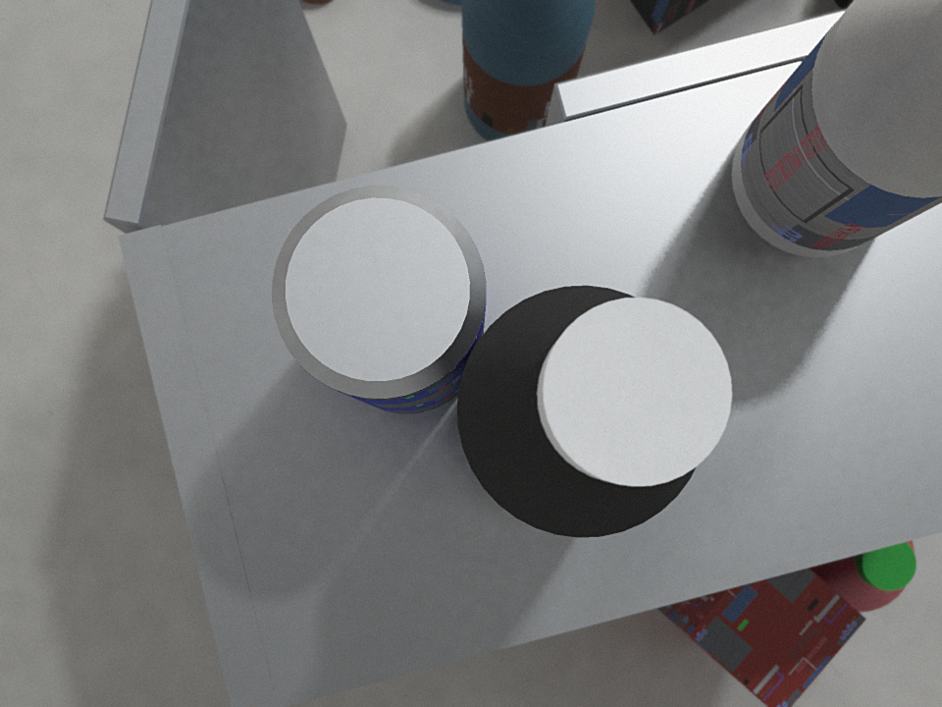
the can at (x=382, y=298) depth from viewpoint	28.6 centimeters
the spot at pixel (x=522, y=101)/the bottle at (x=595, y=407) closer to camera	the bottle at (x=595, y=407)
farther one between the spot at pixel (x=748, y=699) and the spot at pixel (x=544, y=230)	the spot at pixel (x=748, y=699)
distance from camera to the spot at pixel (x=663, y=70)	42.7 centimeters
